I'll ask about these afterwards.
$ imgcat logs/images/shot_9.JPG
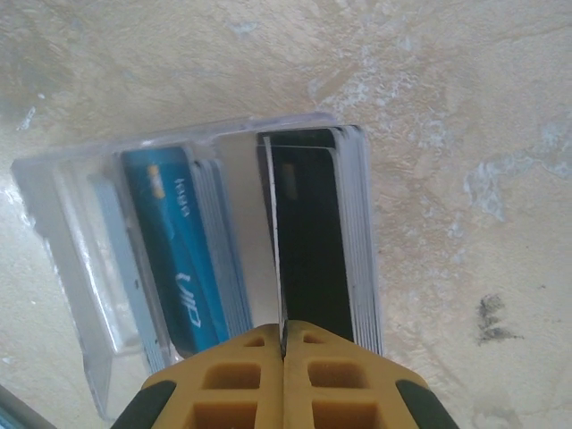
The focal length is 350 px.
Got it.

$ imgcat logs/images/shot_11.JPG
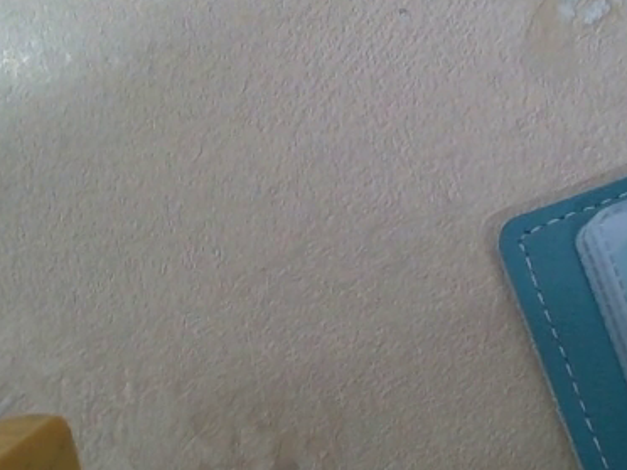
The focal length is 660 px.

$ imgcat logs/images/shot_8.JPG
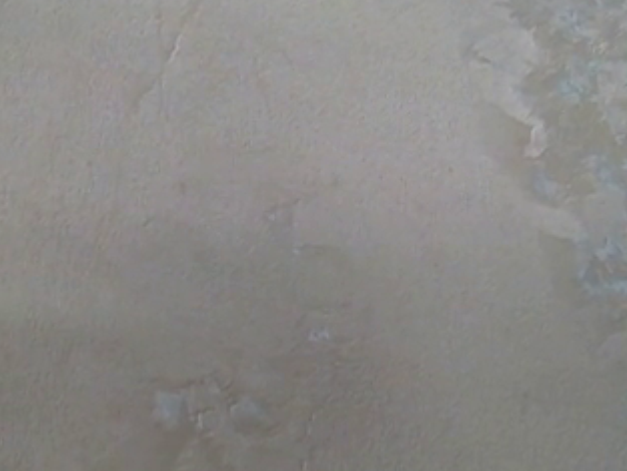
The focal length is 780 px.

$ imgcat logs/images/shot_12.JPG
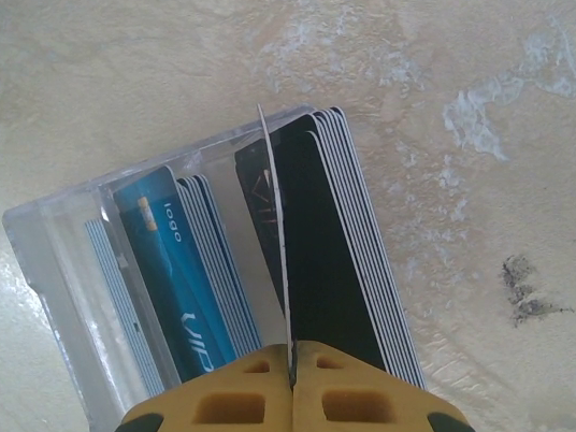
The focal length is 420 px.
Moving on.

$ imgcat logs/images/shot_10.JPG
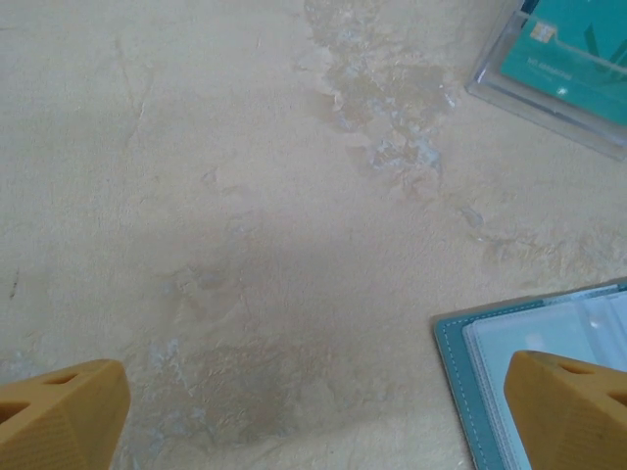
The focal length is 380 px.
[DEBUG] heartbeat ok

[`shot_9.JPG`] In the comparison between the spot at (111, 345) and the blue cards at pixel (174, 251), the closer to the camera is the blue cards at pixel (174, 251).
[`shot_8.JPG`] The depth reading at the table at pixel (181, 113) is 22 cm.
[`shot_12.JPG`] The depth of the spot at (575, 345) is 18 cm.
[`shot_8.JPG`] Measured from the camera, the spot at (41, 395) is 18 cm away.
